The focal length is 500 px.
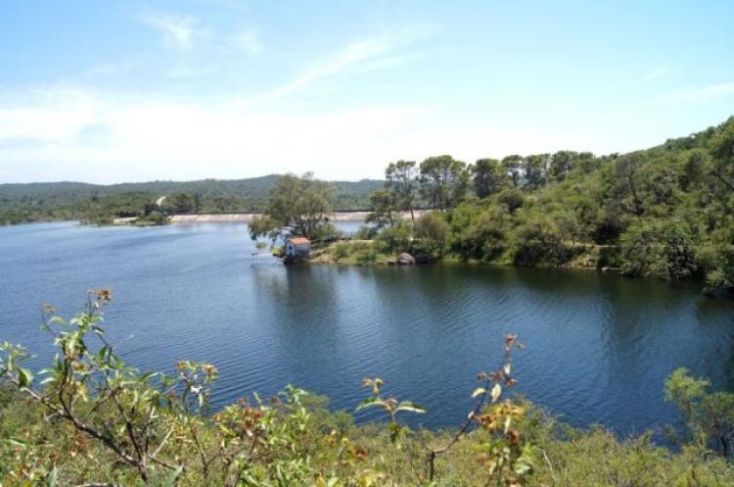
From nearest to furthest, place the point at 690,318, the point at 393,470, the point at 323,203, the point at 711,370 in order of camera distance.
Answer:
the point at 393,470, the point at 711,370, the point at 690,318, the point at 323,203

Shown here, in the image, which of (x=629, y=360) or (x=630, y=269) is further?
(x=630, y=269)

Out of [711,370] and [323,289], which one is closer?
[711,370]

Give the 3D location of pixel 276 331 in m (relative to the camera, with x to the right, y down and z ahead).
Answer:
(-6.81, 6.62, 37.72)

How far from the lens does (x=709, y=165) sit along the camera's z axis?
4788 centimetres

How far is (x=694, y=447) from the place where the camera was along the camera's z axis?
1664cm

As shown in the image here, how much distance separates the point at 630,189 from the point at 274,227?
47776 mm

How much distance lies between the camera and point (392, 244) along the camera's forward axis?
2744 inches

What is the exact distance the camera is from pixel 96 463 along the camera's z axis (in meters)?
6.51

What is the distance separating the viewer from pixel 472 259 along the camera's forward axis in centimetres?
6606

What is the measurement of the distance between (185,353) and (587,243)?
159 feet

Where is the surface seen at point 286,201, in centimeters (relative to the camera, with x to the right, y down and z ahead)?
(-1216, -634, 7556)

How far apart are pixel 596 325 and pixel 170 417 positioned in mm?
35070

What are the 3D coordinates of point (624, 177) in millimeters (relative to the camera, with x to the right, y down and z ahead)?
(31175, -7927, 60656)

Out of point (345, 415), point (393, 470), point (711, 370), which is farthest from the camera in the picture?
point (711, 370)

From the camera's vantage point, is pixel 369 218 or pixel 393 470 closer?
pixel 393 470

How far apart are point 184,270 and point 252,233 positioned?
13464mm

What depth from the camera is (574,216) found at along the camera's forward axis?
60.3 meters

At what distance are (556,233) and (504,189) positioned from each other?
17399mm

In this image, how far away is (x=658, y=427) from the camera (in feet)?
70.2

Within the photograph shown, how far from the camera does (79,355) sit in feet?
13.7

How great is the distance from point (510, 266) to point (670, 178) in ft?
70.4

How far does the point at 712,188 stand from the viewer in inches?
1999
